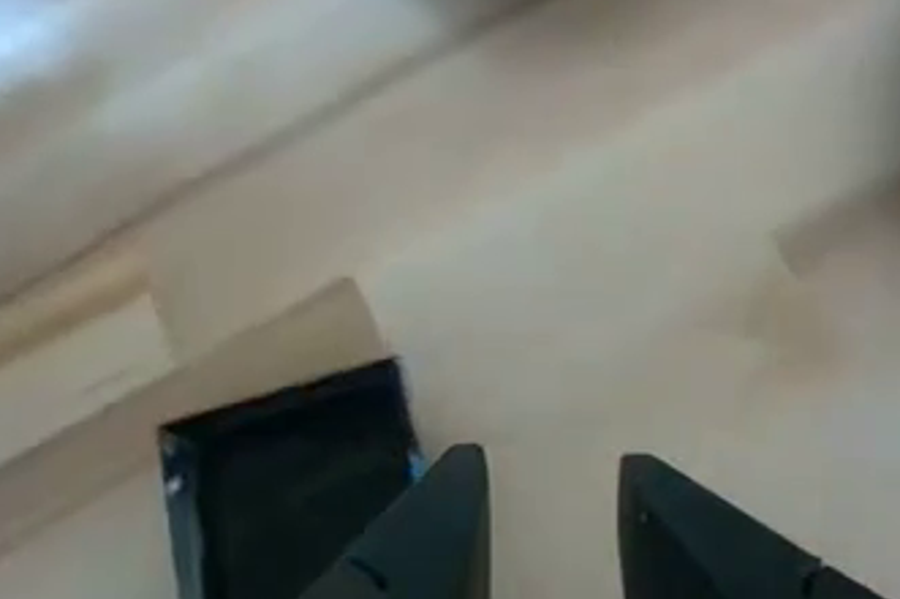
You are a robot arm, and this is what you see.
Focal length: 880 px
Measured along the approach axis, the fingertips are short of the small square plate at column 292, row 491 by 8 cm.
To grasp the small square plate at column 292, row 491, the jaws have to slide left.
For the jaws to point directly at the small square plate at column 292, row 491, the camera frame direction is down.
